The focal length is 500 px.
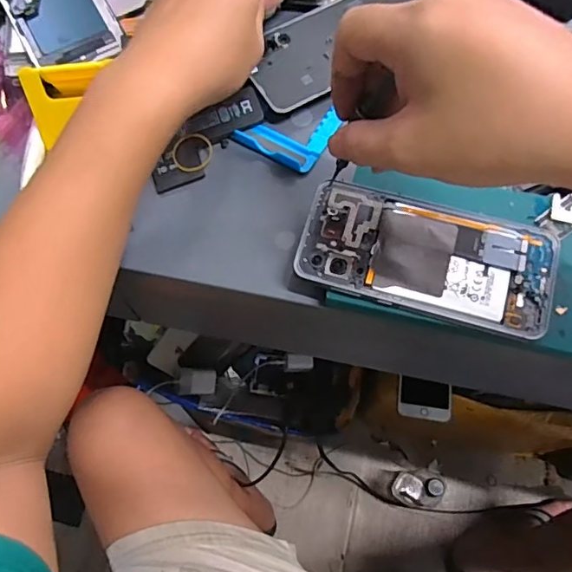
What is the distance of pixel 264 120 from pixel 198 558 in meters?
0.409

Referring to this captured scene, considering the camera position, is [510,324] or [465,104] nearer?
[465,104]

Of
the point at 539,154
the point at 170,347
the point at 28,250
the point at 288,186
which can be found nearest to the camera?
the point at 539,154

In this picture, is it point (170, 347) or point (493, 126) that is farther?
point (170, 347)

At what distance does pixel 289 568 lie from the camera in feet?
1.704

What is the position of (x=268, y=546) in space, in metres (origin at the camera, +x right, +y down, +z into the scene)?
(-0.020, 0.288, 0.527)

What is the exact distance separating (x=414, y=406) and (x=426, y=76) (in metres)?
0.562

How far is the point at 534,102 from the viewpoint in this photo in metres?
0.207

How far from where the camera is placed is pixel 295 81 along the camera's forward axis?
399 millimetres

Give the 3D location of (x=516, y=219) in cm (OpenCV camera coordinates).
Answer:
(15.3, -4.3, 34.7)

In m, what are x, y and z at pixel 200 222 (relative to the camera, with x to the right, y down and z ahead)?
(-0.064, -0.046, 0.375)

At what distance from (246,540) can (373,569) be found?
1.661ft

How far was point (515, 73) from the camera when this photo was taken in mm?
208

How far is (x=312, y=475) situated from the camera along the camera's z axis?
973 millimetres

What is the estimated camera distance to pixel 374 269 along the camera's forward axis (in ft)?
1.082

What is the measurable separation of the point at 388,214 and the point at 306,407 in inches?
22.08

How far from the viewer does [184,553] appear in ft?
1.537

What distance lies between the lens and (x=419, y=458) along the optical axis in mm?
1005

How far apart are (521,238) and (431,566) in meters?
0.810

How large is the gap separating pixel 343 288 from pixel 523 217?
0.132 metres

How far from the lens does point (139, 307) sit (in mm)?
525

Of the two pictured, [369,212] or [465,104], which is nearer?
[465,104]

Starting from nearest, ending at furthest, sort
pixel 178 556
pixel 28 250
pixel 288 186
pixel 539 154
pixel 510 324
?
pixel 539 154, pixel 28 250, pixel 510 324, pixel 288 186, pixel 178 556
